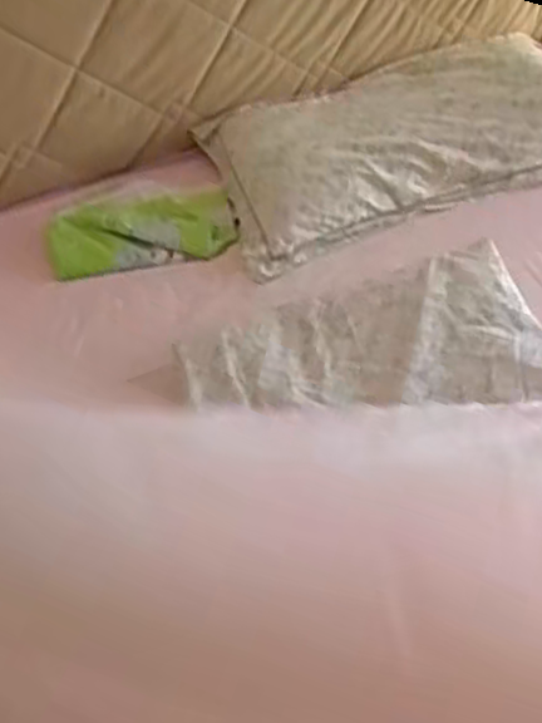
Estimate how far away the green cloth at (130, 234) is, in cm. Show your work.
Edge pixels: (45, 244), (234, 214)
Actual span ≈ 34.4 cm
Span in pixels = √((234 − 45)² + (244 − 214)²) = 191 px
Focal length ≈ 940 px
Distance from the camera = focal length × actual span / span in pixels = 940 × 34.4 / 191 = 169.3 cm
